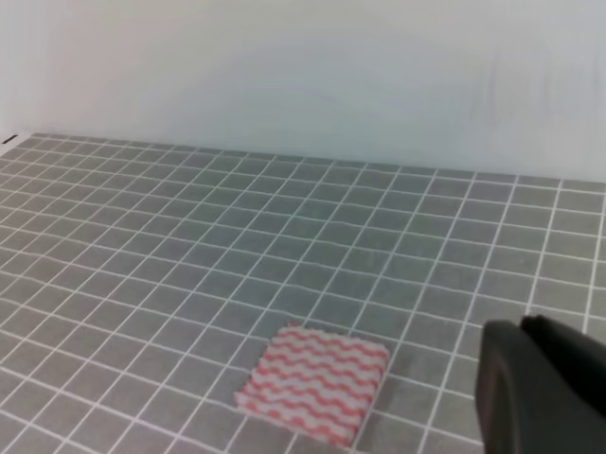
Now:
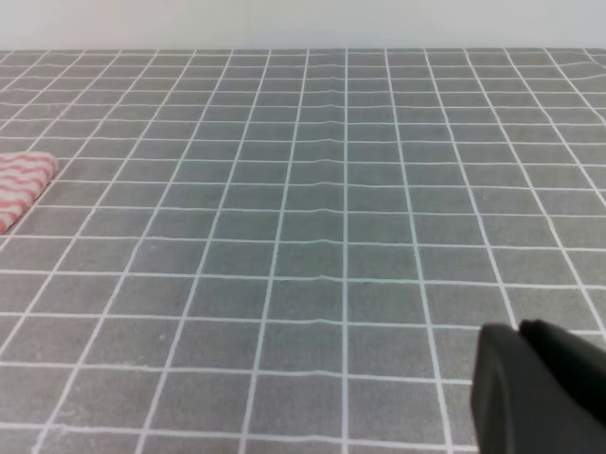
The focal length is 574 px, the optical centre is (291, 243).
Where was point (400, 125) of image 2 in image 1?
out of view
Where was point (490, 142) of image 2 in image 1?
out of view
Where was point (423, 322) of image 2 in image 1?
out of view
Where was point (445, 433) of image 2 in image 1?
out of view
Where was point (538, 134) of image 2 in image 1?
out of view
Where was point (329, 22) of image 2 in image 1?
out of view
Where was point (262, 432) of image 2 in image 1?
out of view
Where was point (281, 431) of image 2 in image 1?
out of view
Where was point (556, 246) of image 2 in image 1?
out of view
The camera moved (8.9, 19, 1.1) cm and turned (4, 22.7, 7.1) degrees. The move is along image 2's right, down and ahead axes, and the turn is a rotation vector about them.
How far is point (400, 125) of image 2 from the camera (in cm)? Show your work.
In image 1: out of view, so can't triangulate
Estimated depth ≈ 52.0 cm
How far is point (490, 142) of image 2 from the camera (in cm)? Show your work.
In image 1: out of view, so can't triangulate
Estimated depth ≈ 49.2 cm
